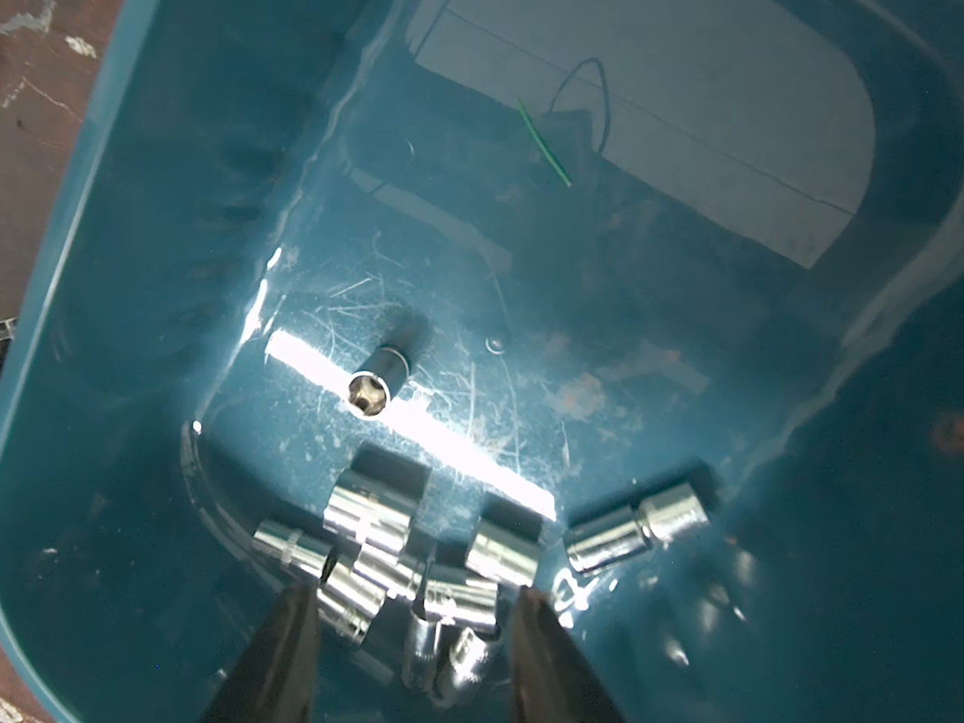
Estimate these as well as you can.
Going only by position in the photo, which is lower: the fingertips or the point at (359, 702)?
the point at (359, 702)
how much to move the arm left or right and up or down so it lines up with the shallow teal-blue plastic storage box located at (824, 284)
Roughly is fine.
96 mm right, then 38 mm up
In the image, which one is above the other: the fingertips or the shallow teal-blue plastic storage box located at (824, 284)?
the shallow teal-blue plastic storage box located at (824, 284)
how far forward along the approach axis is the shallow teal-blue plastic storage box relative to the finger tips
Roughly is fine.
51 mm
